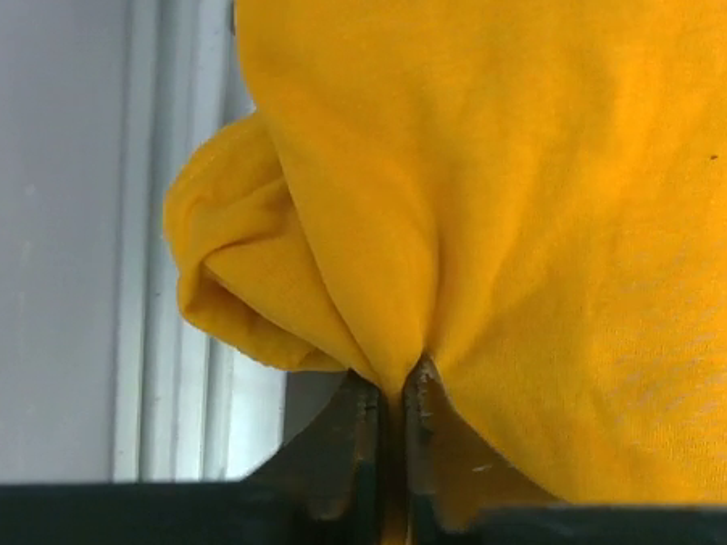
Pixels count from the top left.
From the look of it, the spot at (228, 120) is 0.204m from the camera.
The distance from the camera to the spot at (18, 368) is 0.196m.
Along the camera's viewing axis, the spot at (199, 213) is 0.145m out.
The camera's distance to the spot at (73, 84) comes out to 0.205m.
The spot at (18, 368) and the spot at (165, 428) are 0.052m apart.
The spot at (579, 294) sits 0.144m from the camera.
